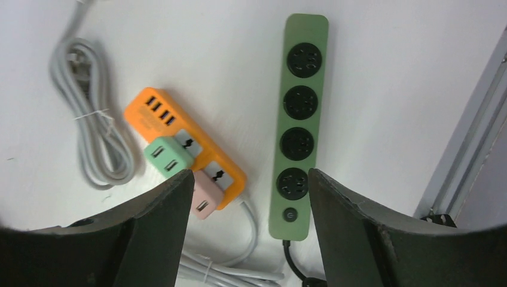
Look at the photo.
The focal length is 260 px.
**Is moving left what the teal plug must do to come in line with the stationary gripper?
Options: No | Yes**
No

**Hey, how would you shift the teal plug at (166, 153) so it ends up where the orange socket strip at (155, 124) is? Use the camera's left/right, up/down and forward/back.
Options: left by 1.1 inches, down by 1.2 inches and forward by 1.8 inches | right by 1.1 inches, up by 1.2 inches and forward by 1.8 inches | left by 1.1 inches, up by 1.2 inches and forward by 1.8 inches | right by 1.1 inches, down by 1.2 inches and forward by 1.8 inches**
left by 1.1 inches, up by 1.2 inches and forward by 1.8 inches

